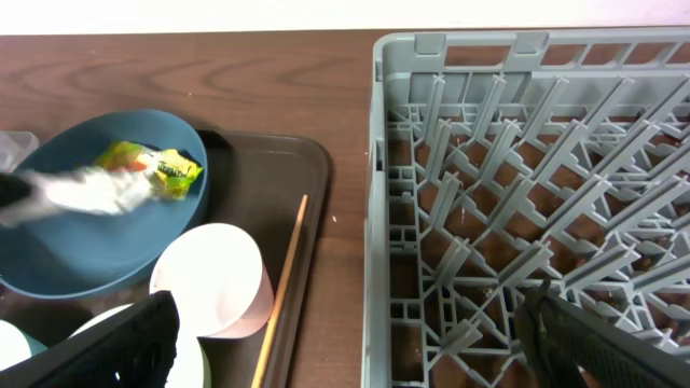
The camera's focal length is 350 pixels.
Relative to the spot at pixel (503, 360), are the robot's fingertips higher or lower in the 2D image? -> higher
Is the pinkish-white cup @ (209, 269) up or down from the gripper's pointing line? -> down
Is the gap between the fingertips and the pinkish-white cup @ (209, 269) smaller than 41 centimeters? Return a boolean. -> true
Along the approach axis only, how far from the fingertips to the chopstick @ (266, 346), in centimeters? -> 13.3 centimeters
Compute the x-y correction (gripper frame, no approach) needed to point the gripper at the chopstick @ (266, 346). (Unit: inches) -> left: 2.4 inches and down: 6.3 inches
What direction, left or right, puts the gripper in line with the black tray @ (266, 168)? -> left
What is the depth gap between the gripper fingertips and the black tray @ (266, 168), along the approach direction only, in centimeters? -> 28.5 centimeters
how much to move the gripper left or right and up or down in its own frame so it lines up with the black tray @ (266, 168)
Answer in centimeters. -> left: 8.4 centimeters and down: 6.4 centimeters
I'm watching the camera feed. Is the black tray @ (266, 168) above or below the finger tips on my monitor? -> above
